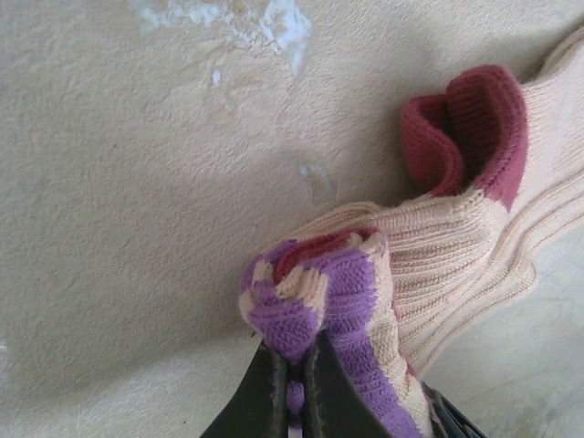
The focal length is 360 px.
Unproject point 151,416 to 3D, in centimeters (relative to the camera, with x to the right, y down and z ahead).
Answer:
(-3.8, 5.6, 9.9)

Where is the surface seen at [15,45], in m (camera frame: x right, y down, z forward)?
(-0.051, -0.032, 0.066)

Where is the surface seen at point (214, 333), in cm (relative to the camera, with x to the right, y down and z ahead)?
(-2.1, 3.3, 10.1)

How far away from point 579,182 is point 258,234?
0.150 meters

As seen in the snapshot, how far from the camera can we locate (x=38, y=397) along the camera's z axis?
84mm

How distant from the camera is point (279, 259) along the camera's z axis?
87mm

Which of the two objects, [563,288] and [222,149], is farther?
[563,288]

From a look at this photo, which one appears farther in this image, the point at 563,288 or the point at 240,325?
the point at 563,288

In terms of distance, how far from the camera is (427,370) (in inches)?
5.47

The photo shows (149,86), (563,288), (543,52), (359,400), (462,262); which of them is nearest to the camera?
(359,400)

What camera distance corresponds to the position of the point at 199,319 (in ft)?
0.320

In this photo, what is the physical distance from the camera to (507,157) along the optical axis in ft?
0.277

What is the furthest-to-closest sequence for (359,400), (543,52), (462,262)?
(543,52) → (462,262) → (359,400)

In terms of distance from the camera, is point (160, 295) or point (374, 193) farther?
point (374, 193)

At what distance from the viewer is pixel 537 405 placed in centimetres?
21.0

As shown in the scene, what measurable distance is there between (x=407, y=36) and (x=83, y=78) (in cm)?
8.7

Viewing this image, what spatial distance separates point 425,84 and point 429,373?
11.8 centimetres

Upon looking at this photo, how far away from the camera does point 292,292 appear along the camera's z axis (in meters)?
0.075

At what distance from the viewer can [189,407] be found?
103mm

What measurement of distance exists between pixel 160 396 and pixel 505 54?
157mm

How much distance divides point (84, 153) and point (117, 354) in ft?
0.166

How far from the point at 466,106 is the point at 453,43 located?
0.029m

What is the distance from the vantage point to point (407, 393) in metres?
0.095
